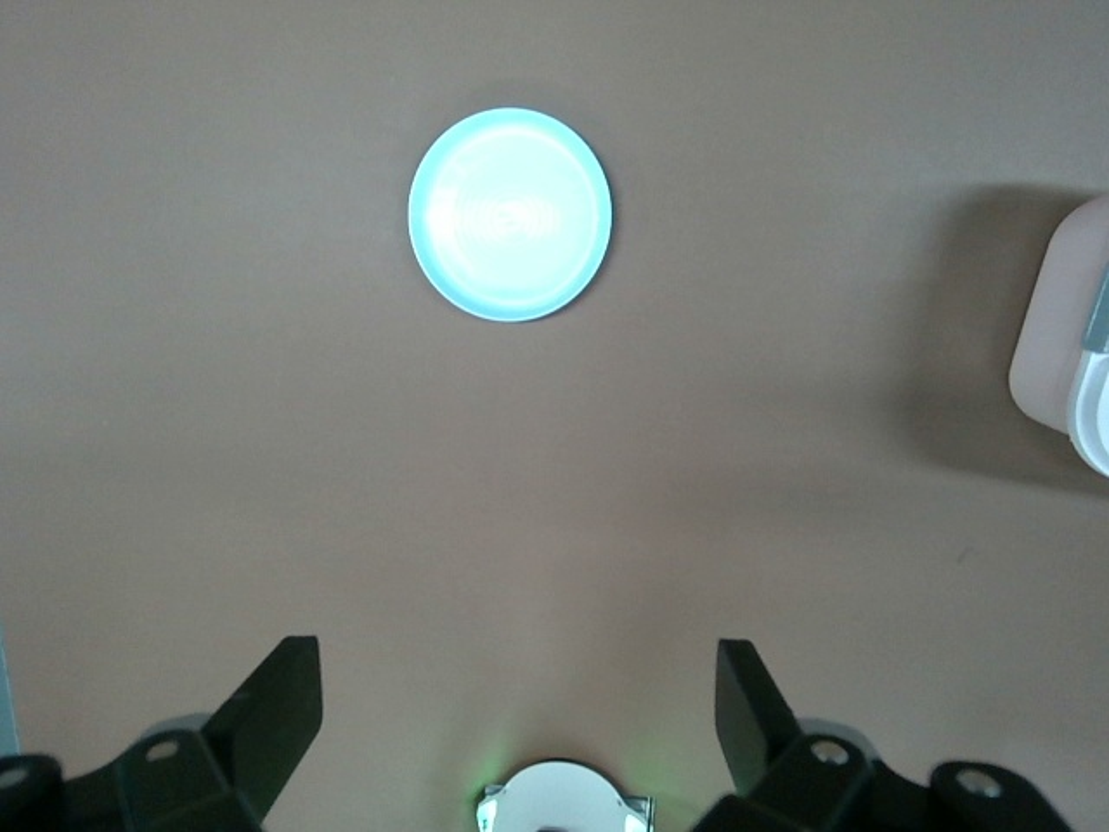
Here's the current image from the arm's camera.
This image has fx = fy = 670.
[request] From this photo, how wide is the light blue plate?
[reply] 18.5 centimetres.
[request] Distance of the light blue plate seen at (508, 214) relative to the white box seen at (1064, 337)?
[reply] 46.2 centimetres.
